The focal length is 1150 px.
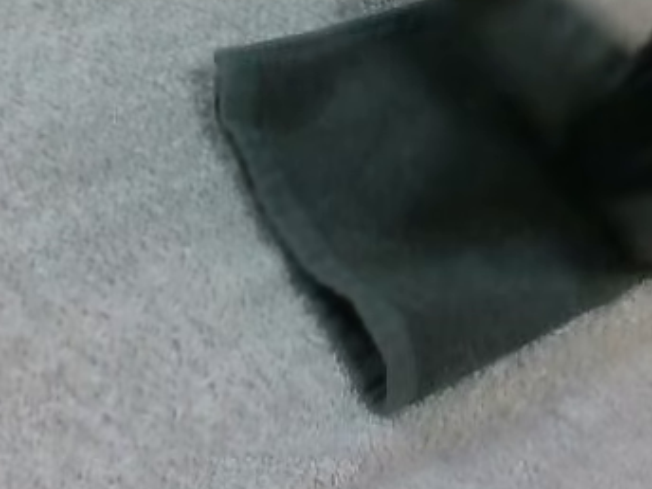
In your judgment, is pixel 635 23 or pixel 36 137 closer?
pixel 36 137

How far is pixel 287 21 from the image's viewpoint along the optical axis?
46.7cm

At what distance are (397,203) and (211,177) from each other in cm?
7.3

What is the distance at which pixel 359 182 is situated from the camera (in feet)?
1.46

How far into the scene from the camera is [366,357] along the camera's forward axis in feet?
1.37

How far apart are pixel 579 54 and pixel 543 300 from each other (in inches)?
5.42

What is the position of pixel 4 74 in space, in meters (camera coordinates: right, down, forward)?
(-0.107, -0.057, 0.402)

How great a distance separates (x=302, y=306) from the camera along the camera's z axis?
1.373ft

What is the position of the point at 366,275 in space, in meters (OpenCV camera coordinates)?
(0.015, 0.012, 0.427)

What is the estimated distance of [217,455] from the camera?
1.261 feet

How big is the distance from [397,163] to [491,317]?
0.07m

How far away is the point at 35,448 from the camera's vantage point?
36.2 cm

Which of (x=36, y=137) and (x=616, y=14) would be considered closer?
(x=36, y=137)

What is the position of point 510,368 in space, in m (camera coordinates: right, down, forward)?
(0.071, 0.048, 0.442)

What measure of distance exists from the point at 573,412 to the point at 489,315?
0.05m

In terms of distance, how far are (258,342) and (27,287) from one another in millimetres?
78

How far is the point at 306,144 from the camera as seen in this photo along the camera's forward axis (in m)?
0.44

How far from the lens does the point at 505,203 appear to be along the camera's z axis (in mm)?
470

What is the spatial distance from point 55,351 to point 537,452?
18.1 centimetres

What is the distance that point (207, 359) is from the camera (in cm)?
39.7
